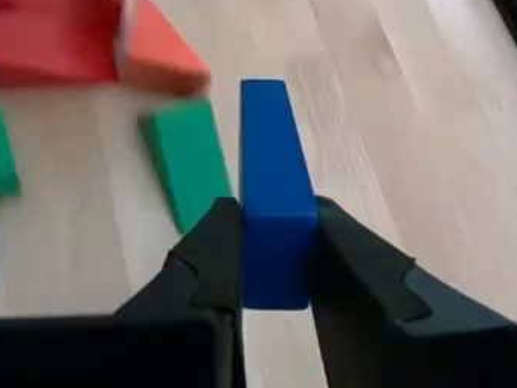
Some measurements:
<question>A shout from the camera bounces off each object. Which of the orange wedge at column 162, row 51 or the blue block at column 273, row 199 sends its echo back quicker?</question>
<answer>the blue block</answer>
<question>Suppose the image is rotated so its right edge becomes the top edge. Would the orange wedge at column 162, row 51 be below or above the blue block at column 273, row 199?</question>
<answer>below</answer>
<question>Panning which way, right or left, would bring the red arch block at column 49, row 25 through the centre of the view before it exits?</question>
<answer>left</answer>
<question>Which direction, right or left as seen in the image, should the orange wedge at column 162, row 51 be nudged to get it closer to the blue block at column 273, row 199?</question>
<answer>right</answer>
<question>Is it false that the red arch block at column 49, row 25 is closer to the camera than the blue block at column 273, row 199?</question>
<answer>yes</answer>
